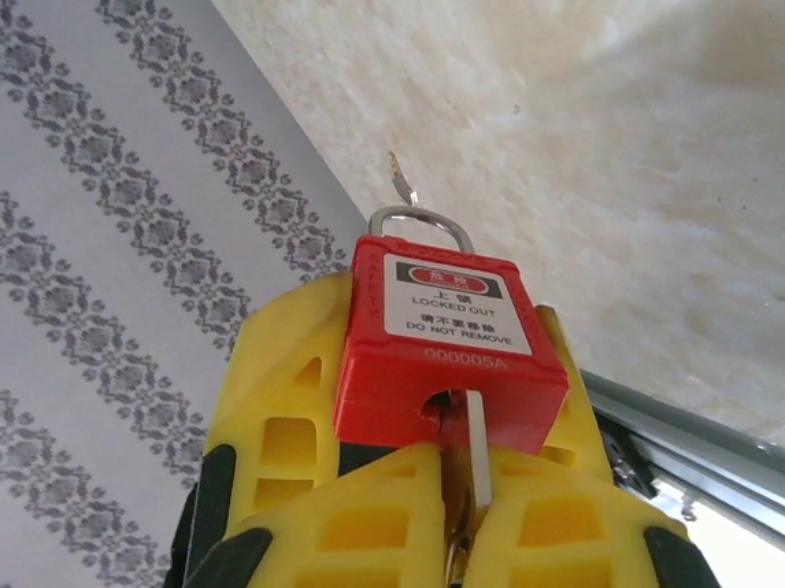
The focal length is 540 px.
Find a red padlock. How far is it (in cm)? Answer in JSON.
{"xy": [443, 320], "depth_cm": 9.6}
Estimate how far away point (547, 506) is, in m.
0.070
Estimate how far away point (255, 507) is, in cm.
10.2
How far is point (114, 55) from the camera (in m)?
0.629
